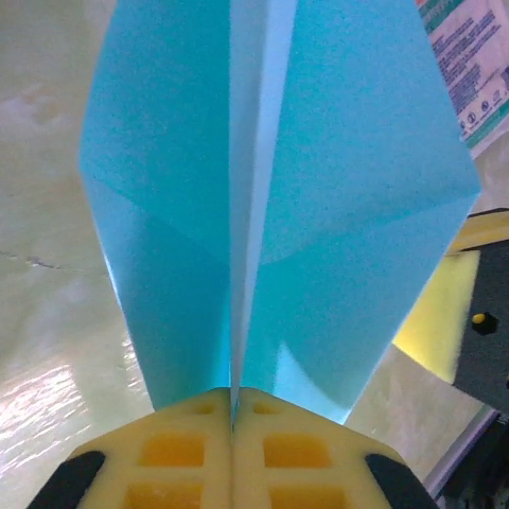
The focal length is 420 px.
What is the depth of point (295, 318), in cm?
8.2
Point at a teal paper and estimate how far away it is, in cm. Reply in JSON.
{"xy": [281, 182], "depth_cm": 7.3}
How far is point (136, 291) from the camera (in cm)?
9.6
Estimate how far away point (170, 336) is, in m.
0.096
